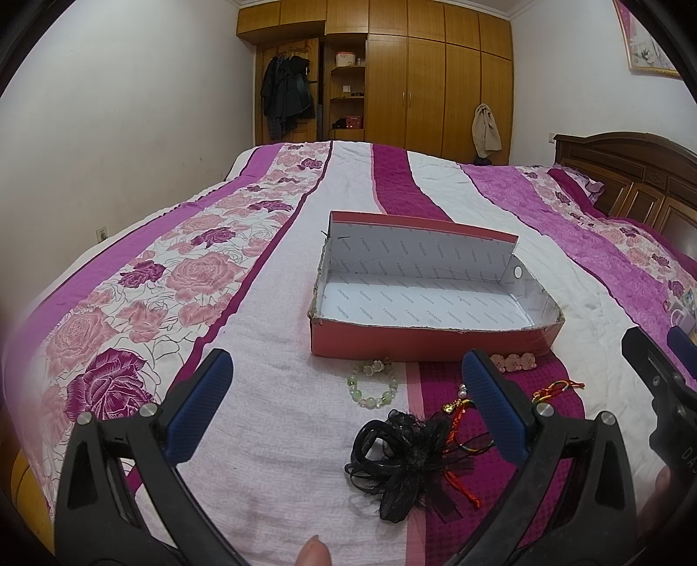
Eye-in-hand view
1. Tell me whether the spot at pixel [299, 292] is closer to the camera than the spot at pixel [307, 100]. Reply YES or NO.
YES
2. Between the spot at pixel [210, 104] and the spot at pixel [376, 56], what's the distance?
about 1.63 m
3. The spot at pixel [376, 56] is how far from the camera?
about 1.93 m
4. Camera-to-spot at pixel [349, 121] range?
about 2.51 m
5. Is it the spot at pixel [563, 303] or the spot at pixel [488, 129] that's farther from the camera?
the spot at pixel [488, 129]
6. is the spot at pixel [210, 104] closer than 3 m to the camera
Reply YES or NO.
YES
